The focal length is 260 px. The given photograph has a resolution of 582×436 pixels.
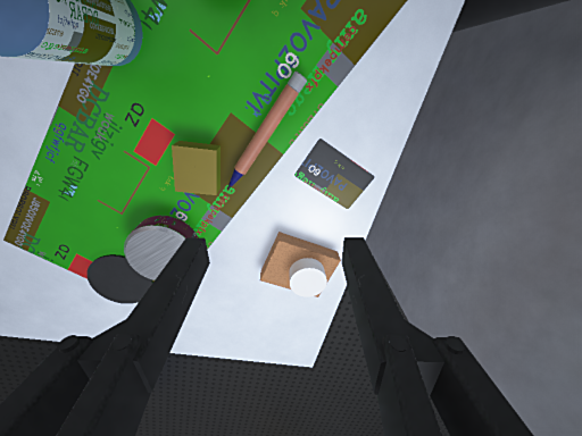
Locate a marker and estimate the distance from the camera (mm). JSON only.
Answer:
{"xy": [268, 126], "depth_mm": 279}

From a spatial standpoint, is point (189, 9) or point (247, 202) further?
point (247, 202)

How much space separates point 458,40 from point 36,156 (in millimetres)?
911

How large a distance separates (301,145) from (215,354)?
393mm

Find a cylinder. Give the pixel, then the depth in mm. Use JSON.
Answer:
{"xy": [307, 277], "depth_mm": 340}

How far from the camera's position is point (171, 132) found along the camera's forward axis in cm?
29.2

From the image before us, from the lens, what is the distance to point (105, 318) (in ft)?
1.37

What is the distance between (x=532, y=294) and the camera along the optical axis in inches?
16.01

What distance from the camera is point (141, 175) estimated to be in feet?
1.02

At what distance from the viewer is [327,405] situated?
1.89m

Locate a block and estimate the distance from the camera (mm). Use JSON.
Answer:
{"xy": [197, 167], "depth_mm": 286}

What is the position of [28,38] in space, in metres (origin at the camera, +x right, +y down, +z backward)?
(-0.146, -0.100, -0.147)

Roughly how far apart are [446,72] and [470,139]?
0.836ft

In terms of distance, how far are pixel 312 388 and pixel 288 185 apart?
1.89 meters

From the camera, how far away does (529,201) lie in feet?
1.43

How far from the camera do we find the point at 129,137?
11.52 inches

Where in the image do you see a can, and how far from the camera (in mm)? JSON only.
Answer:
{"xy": [156, 243], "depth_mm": 316}

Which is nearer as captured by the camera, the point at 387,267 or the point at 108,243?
the point at 108,243

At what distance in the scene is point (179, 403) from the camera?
1.79 metres

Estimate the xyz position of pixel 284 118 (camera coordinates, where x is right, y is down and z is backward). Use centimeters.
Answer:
(-0.7, -10.9, -29.0)

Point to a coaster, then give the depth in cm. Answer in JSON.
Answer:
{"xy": [117, 279], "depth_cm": 37.7}

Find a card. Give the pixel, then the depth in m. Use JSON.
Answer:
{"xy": [333, 174], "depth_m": 0.323}

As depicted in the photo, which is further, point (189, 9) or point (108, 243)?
point (108, 243)
